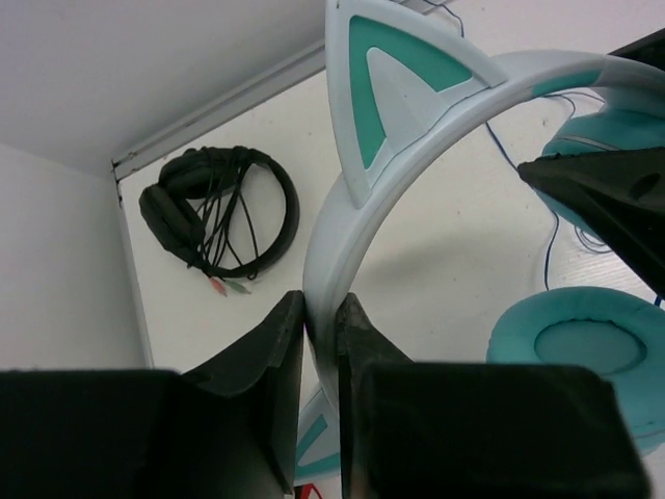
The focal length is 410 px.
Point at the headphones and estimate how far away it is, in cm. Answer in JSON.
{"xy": [206, 174], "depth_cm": 46.7}
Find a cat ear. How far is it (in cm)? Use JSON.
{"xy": [400, 70], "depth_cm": 10.3}
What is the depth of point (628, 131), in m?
0.14
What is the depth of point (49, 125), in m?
0.57
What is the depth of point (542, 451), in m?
0.03
